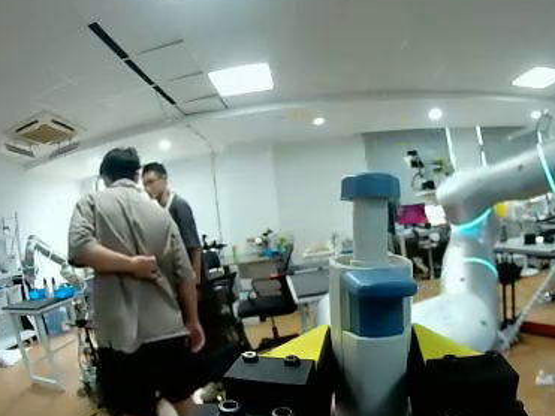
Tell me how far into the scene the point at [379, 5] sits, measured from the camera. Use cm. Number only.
194.7
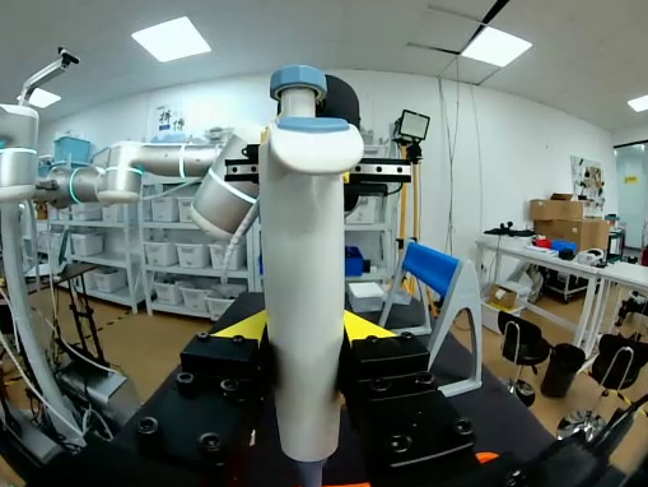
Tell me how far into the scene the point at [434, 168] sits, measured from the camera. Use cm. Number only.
266.4
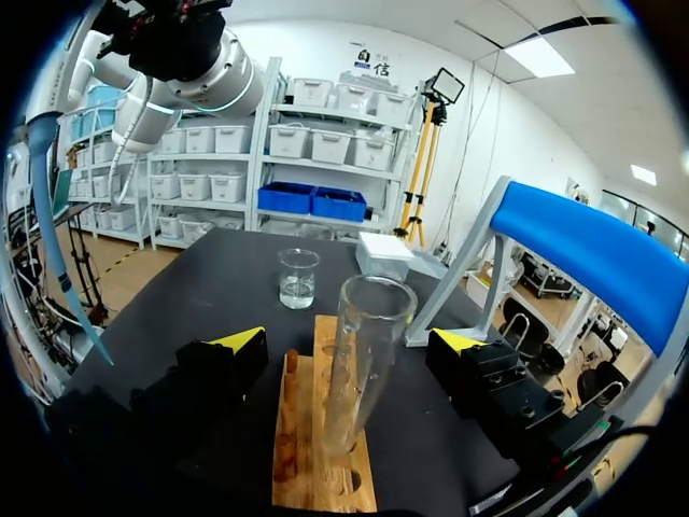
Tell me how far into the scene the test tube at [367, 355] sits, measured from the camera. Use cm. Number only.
6.2
